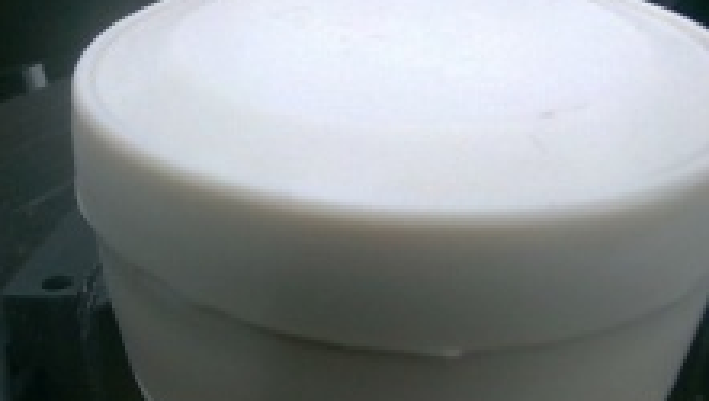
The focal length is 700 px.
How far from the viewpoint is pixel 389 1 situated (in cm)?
8.4

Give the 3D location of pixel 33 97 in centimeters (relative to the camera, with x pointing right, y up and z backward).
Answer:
(-13.9, 4.4, -29.3)

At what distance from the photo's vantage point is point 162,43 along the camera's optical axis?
7.2cm

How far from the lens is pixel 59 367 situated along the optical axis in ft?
0.25

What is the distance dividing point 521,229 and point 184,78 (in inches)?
1.37

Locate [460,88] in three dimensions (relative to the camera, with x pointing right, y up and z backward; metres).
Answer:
(0.010, 0.010, -0.066)

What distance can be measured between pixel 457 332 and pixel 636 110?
2.7cm

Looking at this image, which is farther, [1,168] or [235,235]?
[1,168]

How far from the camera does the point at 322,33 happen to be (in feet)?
0.25

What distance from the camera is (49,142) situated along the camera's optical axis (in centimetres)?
25.7

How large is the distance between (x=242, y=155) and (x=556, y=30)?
0.136ft

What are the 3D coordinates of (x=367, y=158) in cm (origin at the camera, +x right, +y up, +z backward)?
(0.1, 0.3, -5.5)

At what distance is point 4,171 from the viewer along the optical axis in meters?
0.24

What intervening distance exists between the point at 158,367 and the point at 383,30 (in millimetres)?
42

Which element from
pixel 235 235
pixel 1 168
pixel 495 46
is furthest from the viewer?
pixel 1 168

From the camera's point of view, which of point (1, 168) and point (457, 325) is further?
point (1, 168)

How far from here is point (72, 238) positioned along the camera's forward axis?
0.281 feet

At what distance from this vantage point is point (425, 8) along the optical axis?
0.272 feet

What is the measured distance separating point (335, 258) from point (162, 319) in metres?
0.02

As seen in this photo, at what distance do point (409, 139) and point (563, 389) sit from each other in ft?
0.08

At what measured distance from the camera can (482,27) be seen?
0.08m

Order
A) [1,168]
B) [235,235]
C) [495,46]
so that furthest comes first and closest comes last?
[1,168] → [495,46] → [235,235]

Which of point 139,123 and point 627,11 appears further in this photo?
point 627,11
